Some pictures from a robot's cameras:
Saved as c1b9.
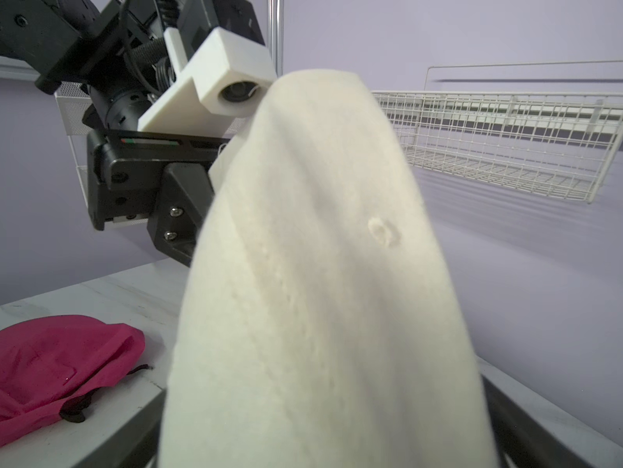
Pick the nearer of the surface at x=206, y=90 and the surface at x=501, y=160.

The surface at x=206, y=90, I think.

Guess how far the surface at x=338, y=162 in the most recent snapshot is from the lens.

That's 6.9 centimetres.

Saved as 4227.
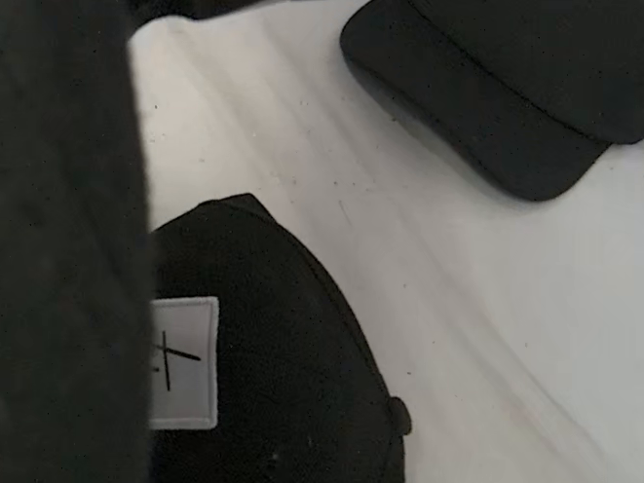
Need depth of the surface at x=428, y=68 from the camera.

The depth is 47.7 centimetres.

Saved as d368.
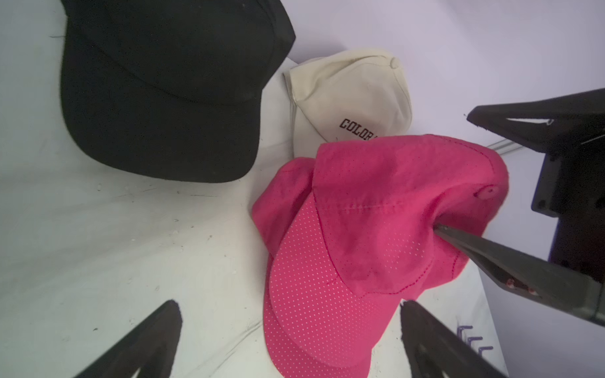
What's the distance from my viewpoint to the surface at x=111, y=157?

Its depth is about 17.0 centimetres.

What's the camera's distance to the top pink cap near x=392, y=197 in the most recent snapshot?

Approximately 17.9 centimetres.

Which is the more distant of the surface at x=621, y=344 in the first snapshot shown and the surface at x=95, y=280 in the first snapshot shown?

The surface at x=95, y=280 in the first snapshot shown is the farther one.

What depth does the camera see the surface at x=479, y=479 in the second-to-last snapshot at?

The depth is 35.1 centimetres.

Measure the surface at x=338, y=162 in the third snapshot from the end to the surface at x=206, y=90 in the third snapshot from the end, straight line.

It's about 8.7 centimetres.

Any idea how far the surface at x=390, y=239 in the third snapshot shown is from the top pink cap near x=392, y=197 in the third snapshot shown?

Around 3.4 centimetres, point to point.

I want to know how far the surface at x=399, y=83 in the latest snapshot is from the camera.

About 34.9 centimetres.

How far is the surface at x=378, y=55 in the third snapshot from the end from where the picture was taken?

Around 51.0 centimetres.

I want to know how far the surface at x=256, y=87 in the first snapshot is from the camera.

Somewhere near 13.1 centimetres.

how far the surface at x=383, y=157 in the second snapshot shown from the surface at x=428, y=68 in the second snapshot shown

It comes to 7.0 centimetres.

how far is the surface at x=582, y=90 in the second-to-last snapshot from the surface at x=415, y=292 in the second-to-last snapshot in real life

About 19.2 centimetres.

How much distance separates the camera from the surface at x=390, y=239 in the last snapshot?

18.7 centimetres, roughly.

